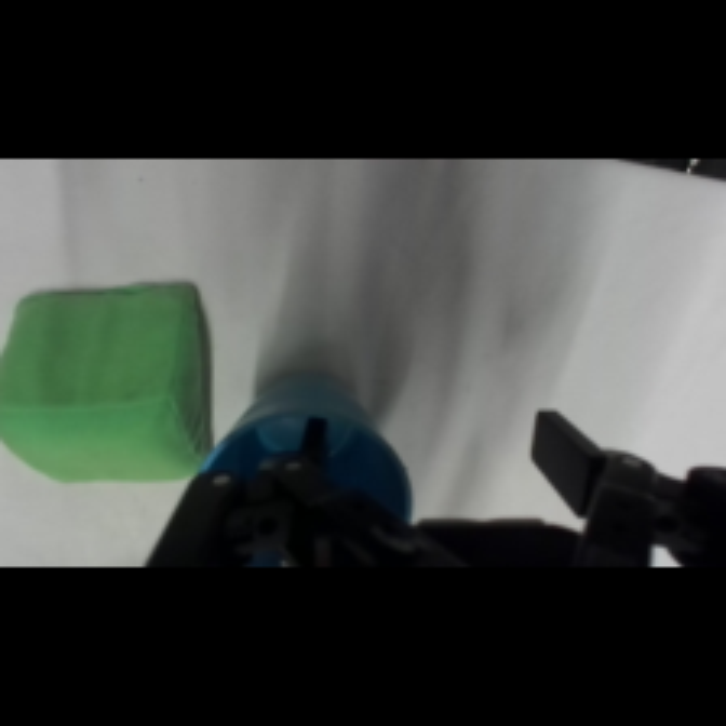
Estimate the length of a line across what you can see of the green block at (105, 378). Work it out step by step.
Real size ≈ 8.6 cm
Edges: (105, 293), (105, 478)
Apparent size = 478 - 293 = 185 px
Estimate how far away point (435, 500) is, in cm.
23.8
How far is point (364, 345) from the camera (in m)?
0.208
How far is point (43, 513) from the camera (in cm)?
21.6
